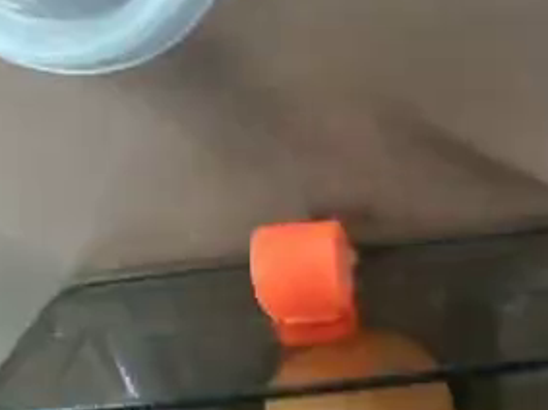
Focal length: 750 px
<question>I'd like to know how much farther the point at 60,165 is than the point at 217,24 from where the camera is. A rough figure will do. Write numbers in words.</question>
<answer>Two centimetres.</answer>
<question>From the viewpoint of this shot, is the point at 326,196 under 21 centimetres away? Answer yes or no.</question>
<answer>Yes.</answer>
<question>What's the range from the camera to the point at 533,248? A rough figure will do. Write numbers in words.</question>
<answer>Fourteen centimetres.</answer>
<question>Based on this photo, what's the distance between the point at 326,196 and the point at 60,165? A rough figure will do. Write numbers in words.</question>
<answer>Five centimetres.</answer>
<question>How far is the point at 533,248 from the point at 217,24? A rough figure will do. Write numbers in words.</question>
<answer>Seven centimetres.</answer>
<question>Give the 3D distance separating the point at 262,258 and the point at 126,95. A rough figure will do. Write numbers in words.</question>
<answer>Four centimetres.</answer>
<question>Find the depth of the point at 306,306. A rough figure will do. Write numbers in words.</question>
<answer>Thirteen centimetres.</answer>
<question>What's the distance to the point at 126,95 from the camera position? A rough figure will do. Write numbers in words.</question>
<answer>Fifteen centimetres.</answer>
